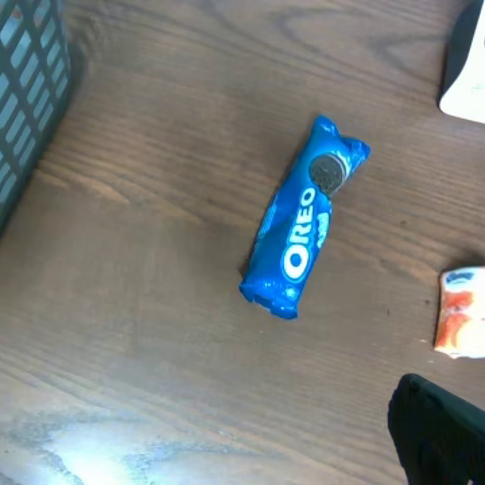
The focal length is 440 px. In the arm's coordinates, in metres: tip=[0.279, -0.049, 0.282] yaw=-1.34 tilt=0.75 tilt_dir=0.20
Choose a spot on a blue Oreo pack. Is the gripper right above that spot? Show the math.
Blue Oreo pack: pixel (294, 228)
Going straight down, the gripper lands at: (166, 380)
Offset right in the picture ≈ 0.110 m
Offset up in the picture ≈ 0.130 m
Picture right, in the arm's axes = (cos(yaw), sin(yaw)) = (cos(-1.34), sin(-1.34)) = (0.229, -0.973)
Picture up, in the arm's axes = (-sin(yaw), cos(yaw)) = (0.973, 0.229)
Move = offset right · picture right + offset up · picture up = 0.110 · (0.229, -0.973) + 0.130 · (0.973, 0.229) = (0.152, -0.077) m
Goal = tip + move = (0.279, -0.049) + (0.152, -0.077) = (0.431, -0.126) m
Length of the move = √(0.152² + (-0.077)²) = 0.170 m
Lined up (within 0.02 m)? 0.170 ≥ 0.02, so no
